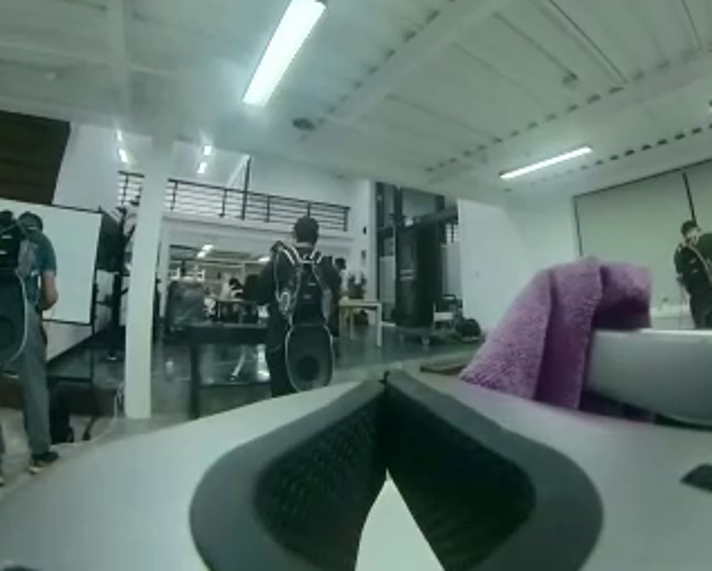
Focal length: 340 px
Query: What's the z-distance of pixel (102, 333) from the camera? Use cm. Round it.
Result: It's about 422 cm away.
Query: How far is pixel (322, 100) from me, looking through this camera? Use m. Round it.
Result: Pixel (322, 100) sits about 2.73 m away.
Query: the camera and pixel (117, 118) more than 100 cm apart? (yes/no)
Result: yes
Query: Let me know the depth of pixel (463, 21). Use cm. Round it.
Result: Approximately 150 cm.
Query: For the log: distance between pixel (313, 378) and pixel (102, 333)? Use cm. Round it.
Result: 370 cm
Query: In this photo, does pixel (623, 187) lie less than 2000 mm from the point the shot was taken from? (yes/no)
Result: no
